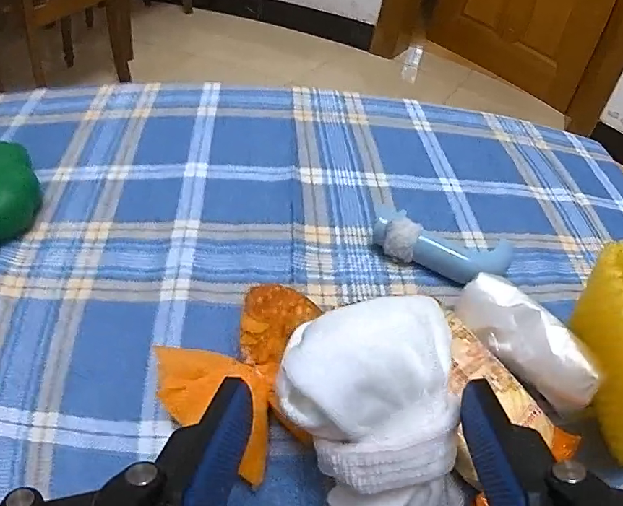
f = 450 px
From where this photo was taken, how far away is pixel column 123, row 357? Answer in a sentence. Answer: From the look of it, pixel column 123, row 357 is 0.167m from the camera.
Depth to pixel column 193, row 314, please. Answer in a sentence. Answer: The z-distance from the camera to pixel column 193, row 314 is 0.184m.
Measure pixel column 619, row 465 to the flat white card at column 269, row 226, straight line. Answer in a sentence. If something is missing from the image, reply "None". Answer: None
Find a blue plaid table and give the pixel. If something is missing from the image, reply "None". Answer: column 115, row 229
